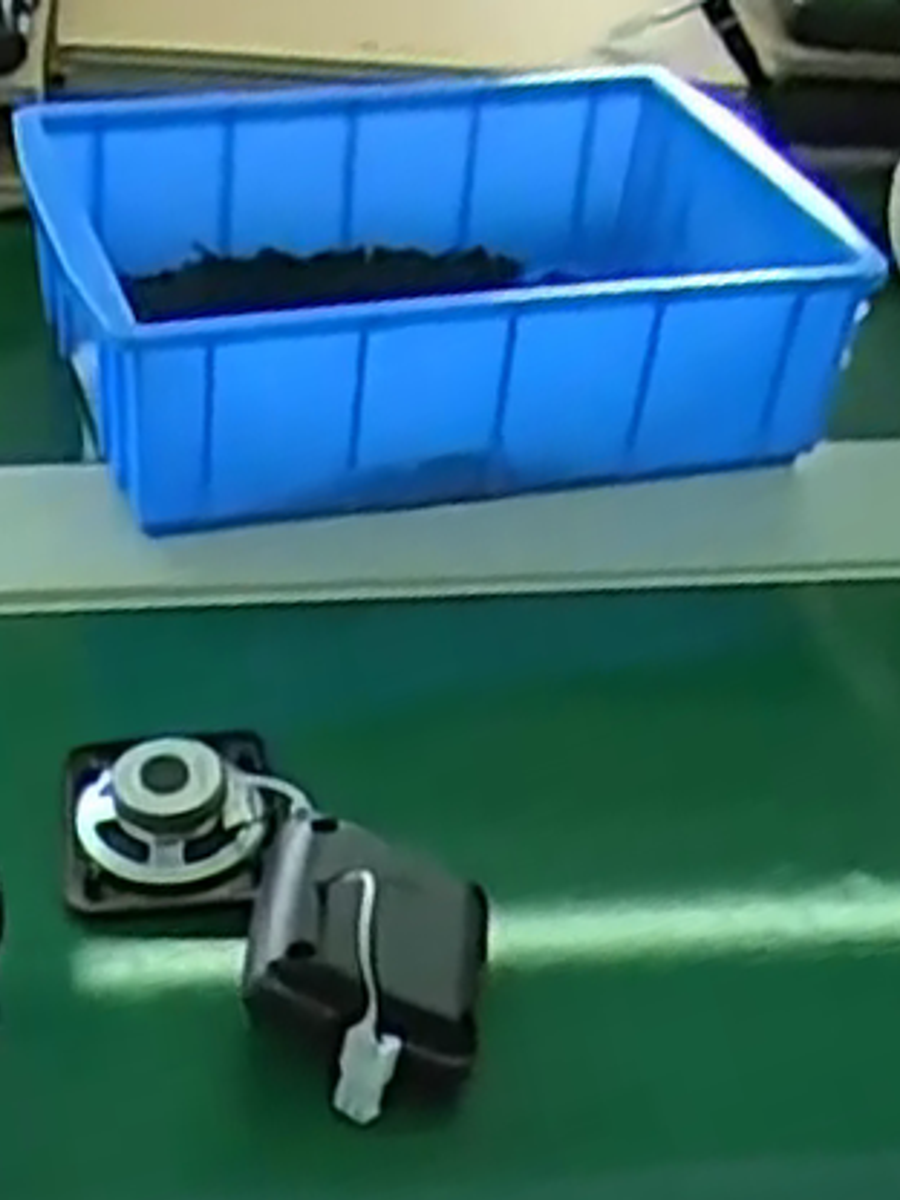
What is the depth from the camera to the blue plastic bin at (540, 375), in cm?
72.6
